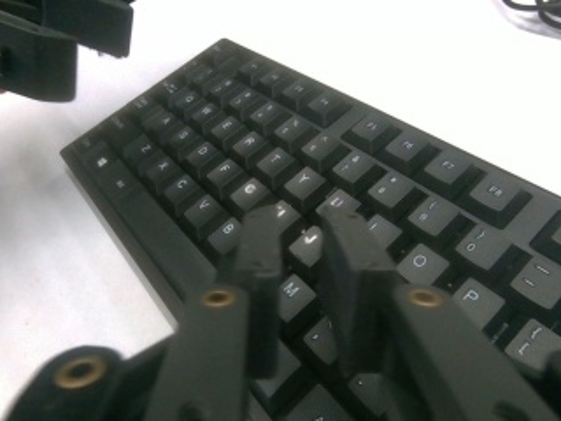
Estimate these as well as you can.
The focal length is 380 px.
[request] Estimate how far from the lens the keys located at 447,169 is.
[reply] 0.148 metres.
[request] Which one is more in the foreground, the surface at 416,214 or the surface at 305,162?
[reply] The surface at 416,214.
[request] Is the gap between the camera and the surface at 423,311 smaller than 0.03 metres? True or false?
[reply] False.
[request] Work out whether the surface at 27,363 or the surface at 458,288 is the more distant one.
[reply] The surface at 27,363.
